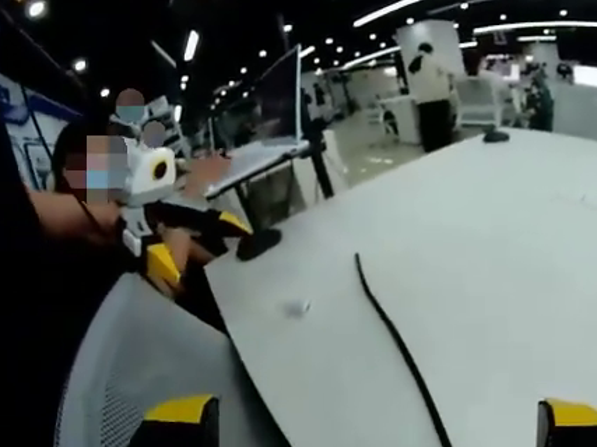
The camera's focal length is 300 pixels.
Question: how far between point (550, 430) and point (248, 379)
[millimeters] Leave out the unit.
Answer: 314

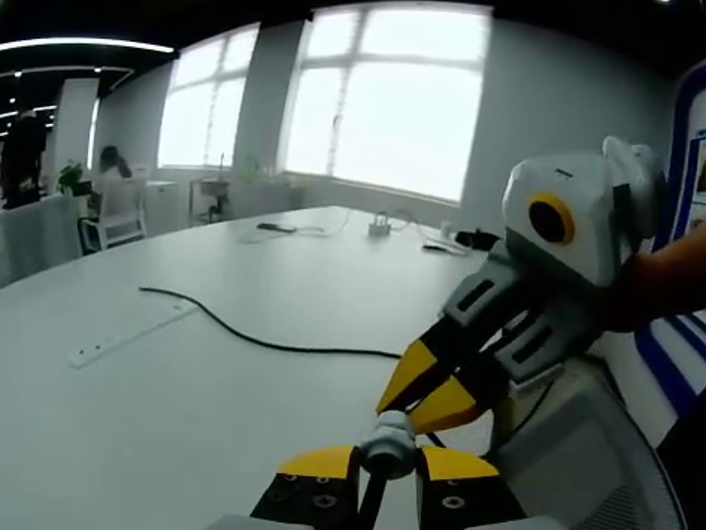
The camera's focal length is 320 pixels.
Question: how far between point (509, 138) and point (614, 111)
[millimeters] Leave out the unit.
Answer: 973

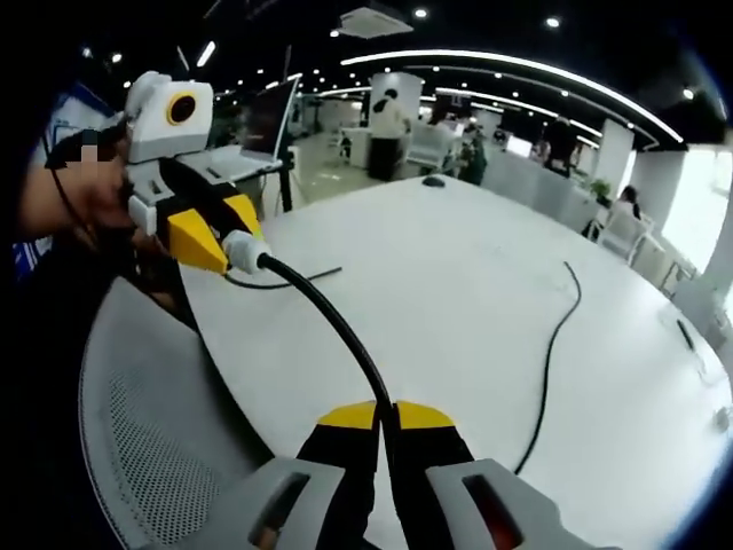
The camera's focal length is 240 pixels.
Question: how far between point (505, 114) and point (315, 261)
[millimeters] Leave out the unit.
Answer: 3611

